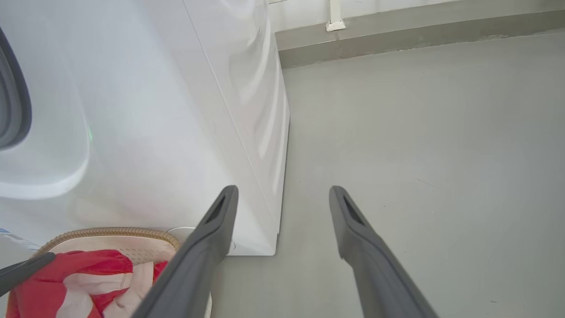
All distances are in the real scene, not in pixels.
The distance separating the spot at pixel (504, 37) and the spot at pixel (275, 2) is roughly 792 mm.
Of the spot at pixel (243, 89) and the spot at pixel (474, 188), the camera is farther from the spot at pixel (474, 188).
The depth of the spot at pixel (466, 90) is 611 mm.
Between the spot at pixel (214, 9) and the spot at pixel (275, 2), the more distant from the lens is the spot at pixel (275, 2).
